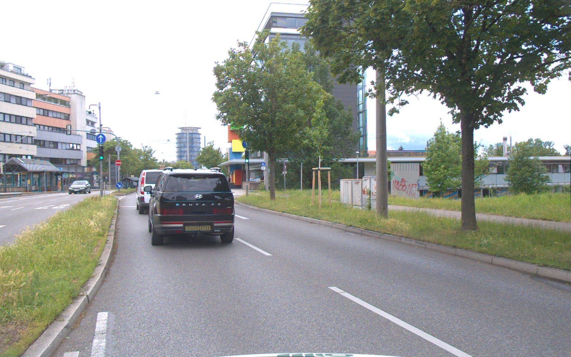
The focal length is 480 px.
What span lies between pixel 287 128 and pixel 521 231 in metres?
16.2

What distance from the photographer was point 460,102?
10.8m

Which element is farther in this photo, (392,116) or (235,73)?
(235,73)

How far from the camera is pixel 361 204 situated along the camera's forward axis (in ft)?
64.7

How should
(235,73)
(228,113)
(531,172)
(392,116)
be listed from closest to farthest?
(392,116), (235,73), (228,113), (531,172)

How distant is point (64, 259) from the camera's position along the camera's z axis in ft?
25.1

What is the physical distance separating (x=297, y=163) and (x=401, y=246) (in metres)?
39.6

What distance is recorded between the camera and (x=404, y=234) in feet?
39.0

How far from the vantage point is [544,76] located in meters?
13.2

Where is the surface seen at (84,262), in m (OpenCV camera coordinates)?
(-3.29, 1.32, 7.69)

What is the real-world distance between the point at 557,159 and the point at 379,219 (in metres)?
71.1

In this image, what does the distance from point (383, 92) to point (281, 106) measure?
1080 cm

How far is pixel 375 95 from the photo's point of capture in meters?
14.3

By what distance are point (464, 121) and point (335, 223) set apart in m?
5.30

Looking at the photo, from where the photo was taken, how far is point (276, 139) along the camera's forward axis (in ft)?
87.6

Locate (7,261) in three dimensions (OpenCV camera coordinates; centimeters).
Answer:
(-397, 115, 675)

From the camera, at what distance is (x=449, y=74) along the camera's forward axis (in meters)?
10.1

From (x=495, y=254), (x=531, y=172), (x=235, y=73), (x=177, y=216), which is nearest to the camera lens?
(x=495, y=254)

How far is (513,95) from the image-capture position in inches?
440

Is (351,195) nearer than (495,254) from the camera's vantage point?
No

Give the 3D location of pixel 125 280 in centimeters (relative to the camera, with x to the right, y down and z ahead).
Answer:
(-250, 151, 728)

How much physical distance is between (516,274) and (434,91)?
487cm

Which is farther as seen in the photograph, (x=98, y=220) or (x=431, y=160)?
(x=431, y=160)
